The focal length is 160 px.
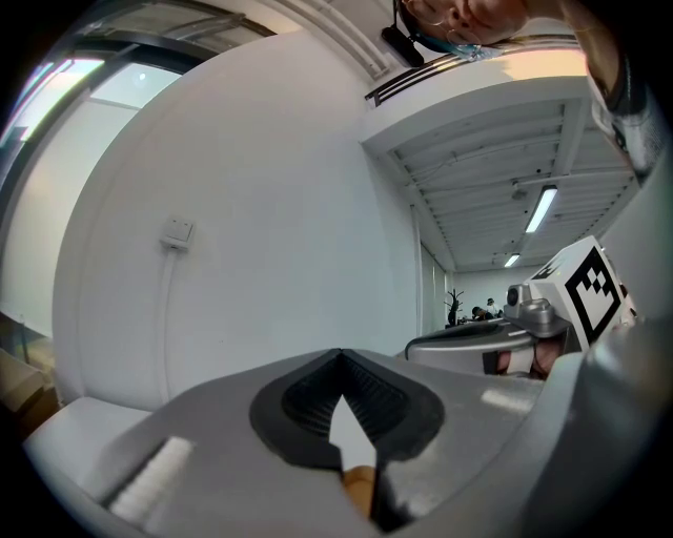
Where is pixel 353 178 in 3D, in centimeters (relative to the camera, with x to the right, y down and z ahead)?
(9.9, -60.5, 93.9)

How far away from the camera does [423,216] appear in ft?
6.641

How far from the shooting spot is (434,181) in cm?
159.1

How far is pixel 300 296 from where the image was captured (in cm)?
59.6

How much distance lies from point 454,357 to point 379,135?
1.438 meters

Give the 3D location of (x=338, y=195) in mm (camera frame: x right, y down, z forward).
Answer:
(-3, -409, 812)

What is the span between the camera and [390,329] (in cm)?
110.2

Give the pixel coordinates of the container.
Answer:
(362,490)

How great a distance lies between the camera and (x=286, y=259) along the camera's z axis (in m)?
0.570

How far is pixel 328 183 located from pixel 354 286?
56.5 centimetres

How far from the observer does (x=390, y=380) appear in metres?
0.061

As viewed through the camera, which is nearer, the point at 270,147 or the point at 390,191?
the point at 270,147

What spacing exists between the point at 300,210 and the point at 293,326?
1.526 ft

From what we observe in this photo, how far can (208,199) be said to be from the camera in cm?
38.2

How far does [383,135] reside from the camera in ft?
3.183

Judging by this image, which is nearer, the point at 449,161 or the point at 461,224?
the point at 449,161

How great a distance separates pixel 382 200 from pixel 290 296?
1.070m

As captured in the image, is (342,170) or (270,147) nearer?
(270,147)
